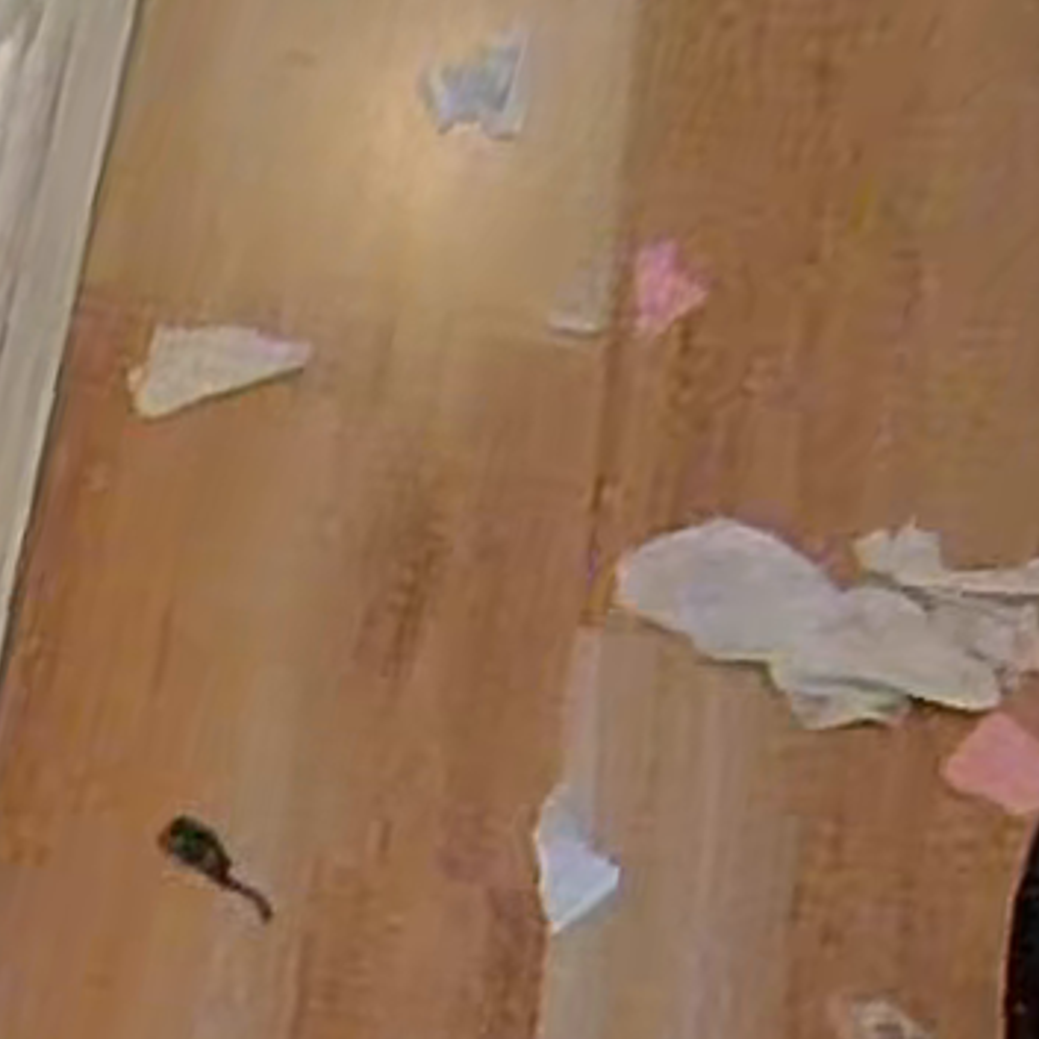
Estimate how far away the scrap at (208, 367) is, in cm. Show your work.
Endpoints: (130, 402), (308, 344)
Actual size ~ 6.9 cm
Apparent size = sqrt((308 - 130)**2 + (402 - 344)**2) = 187 px
Focal length ~ 2210 px
Depth = focal length * actual size / apparent size = 2210 * 6.9 / 187 = 81.5 cm
